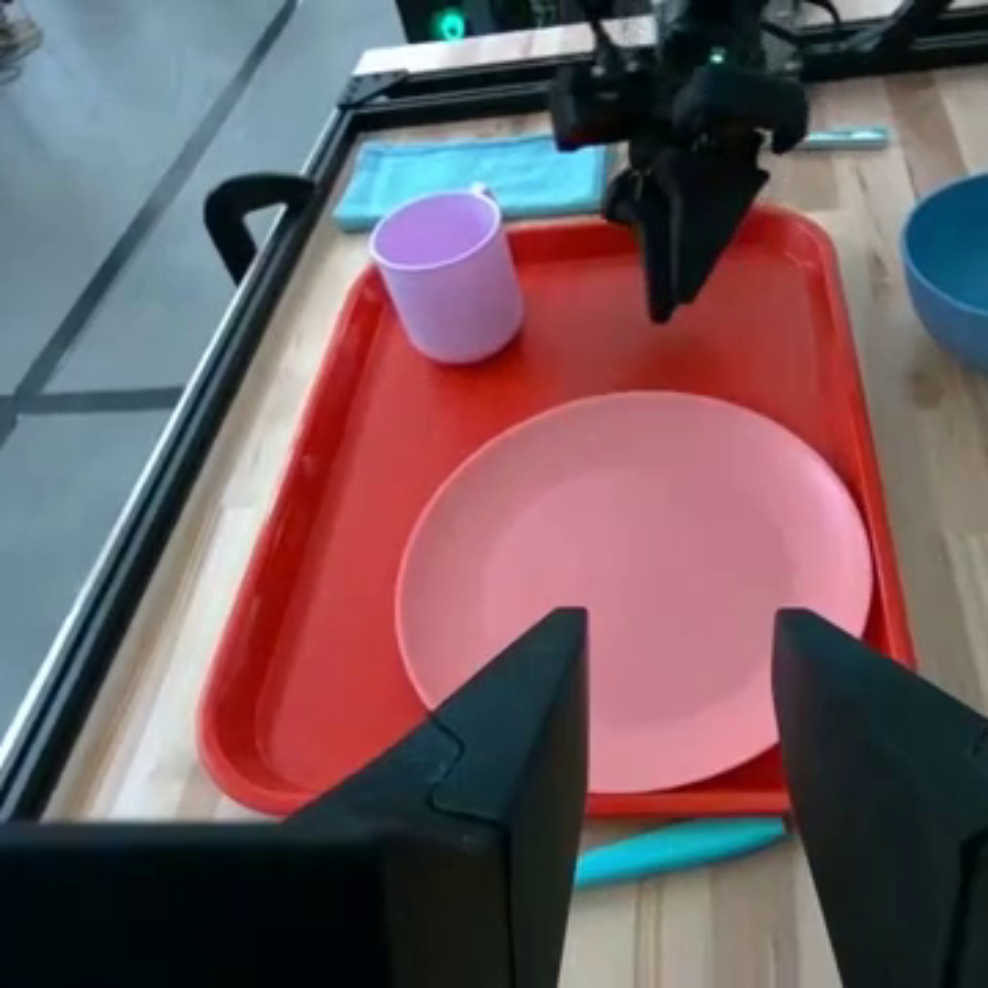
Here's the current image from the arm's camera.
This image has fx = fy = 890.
If a marble started at the tray at 311,701 and rolled straight toward the left edge of the photo, would it cross the photo's centre line? no
Is the plate at 646,509 neither right of the centre nor in the exact middle of the photo? no
